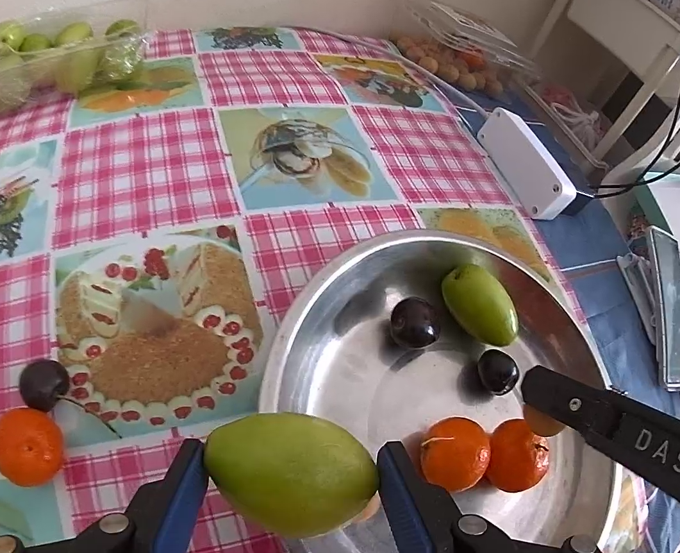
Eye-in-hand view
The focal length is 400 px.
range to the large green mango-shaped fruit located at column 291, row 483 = 9.1 centimetres
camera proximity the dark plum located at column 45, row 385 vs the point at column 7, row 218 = the dark plum located at column 45, row 385
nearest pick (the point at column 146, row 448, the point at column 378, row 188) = the point at column 146, row 448
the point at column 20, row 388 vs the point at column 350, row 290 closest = the point at column 20, row 388
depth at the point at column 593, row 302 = 30.5 centimetres
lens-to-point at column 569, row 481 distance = 20.0 centimetres
